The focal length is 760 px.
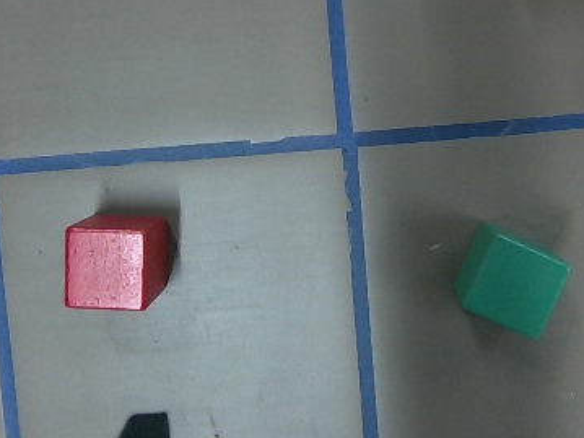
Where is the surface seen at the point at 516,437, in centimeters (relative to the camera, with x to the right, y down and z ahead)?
(15.2, 14.8, 52.2)

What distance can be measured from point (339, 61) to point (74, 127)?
6.97 inches

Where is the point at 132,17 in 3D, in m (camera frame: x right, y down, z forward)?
(-0.101, -0.128, 0.481)

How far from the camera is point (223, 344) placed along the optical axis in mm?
525

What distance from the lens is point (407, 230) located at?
497mm

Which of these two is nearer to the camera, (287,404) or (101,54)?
(101,54)

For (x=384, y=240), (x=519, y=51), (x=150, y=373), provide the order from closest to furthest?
(x=519, y=51), (x=384, y=240), (x=150, y=373)

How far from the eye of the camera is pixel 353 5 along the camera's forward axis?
18.42 inches

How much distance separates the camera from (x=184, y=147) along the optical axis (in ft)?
1.632

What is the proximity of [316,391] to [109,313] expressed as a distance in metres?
0.148

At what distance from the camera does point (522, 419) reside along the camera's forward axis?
51.9 centimetres

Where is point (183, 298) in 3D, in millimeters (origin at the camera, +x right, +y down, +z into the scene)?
(-72, 52, 520)

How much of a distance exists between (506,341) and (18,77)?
0.362m

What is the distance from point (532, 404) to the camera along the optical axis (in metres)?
0.517

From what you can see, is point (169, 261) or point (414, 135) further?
point (169, 261)

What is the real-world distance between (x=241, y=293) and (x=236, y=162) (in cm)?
8.9

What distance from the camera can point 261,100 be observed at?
0.487 metres

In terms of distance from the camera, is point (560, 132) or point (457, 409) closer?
point (560, 132)

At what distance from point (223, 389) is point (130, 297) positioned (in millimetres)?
103

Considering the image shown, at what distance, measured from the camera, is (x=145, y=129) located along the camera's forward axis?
49.7cm

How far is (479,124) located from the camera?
1.569 ft

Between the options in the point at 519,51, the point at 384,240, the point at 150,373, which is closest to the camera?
the point at 519,51

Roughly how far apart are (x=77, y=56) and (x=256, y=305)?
0.653ft
